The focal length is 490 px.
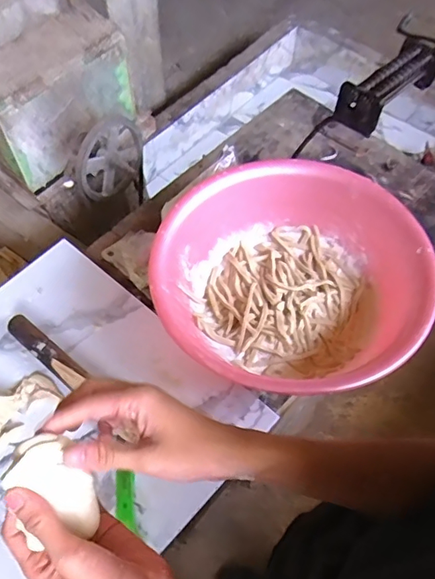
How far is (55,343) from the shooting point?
78.7 centimetres

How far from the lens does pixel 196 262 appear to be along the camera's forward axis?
84.0 cm

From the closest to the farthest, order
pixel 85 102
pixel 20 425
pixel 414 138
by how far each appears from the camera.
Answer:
pixel 20 425
pixel 85 102
pixel 414 138

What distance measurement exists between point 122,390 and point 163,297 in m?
0.35

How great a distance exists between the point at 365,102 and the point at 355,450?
50.9 centimetres

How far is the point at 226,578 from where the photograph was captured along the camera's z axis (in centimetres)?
132.0

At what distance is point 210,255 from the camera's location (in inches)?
34.19

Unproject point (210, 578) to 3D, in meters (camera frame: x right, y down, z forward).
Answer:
(-0.020, 0.814, 1.303)

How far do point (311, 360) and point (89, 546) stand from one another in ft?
1.65

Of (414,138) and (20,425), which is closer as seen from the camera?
(20,425)

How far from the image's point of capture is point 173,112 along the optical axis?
6.823 feet

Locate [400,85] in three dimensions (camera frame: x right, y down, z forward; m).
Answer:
(0.266, -0.290, 0.751)

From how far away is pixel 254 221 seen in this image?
0.89m

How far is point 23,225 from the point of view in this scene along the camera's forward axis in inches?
48.32

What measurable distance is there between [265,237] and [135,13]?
1.48 metres

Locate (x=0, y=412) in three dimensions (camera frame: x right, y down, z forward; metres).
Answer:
(-0.317, 0.183, 0.714)

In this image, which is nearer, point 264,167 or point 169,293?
point 169,293

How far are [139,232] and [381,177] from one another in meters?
0.48

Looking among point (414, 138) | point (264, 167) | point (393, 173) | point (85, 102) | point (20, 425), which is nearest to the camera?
point (20, 425)

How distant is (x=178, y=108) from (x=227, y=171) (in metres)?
1.37

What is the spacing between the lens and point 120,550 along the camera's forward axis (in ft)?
1.18

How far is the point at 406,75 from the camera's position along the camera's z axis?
764mm

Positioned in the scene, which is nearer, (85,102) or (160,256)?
(160,256)
